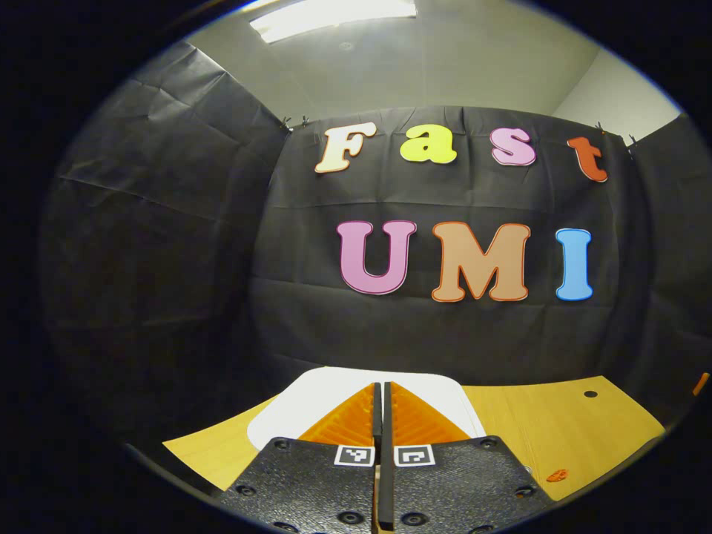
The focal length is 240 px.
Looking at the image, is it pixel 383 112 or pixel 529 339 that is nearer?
pixel 529 339

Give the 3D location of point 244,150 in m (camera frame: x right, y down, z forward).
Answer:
(-0.467, -0.523, 0.762)

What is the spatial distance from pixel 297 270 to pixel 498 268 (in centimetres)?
75.9

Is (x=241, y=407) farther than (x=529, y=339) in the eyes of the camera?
Yes

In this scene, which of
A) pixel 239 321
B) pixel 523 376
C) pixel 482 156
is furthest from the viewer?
pixel 239 321

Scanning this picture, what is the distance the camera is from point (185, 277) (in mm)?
604

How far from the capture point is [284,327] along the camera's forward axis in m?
0.947

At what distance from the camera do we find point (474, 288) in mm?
691

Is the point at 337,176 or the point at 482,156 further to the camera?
the point at 337,176

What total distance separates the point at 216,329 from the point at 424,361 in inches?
30.72

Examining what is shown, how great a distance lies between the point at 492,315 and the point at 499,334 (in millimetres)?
81

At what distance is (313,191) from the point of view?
0.957 metres

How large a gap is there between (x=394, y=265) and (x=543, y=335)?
61.1 centimetres

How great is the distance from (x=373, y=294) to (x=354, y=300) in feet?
0.260

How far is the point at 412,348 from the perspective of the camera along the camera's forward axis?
0.758 metres

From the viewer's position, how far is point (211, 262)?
2.365 ft

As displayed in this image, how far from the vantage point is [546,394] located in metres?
0.436

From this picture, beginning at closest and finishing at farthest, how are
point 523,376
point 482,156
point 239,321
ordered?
point 523,376 < point 482,156 < point 239,321

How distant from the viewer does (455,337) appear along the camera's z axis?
0.704m

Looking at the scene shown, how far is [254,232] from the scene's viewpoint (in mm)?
963

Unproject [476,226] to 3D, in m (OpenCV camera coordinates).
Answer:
(0.399, -0.156, 0.699)

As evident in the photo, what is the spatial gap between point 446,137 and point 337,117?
1.910 feet

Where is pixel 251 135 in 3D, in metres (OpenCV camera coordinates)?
(-0.460, -0.615, 0.764)
